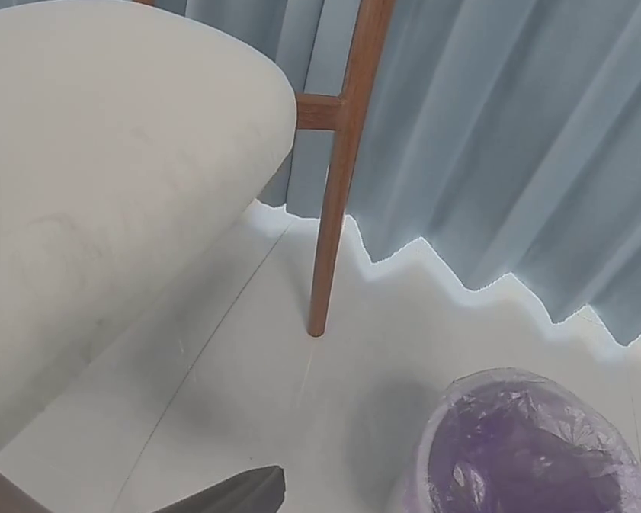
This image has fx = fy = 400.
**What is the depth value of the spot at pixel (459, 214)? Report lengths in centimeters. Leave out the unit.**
70.5

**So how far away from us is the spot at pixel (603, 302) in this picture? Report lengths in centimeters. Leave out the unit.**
68.0

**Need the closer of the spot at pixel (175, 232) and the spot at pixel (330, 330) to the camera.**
spot at pixel (175, 232)

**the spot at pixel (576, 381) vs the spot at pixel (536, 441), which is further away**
spot at pixel (576, 381)

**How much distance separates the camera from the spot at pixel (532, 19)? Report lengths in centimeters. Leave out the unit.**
45.2

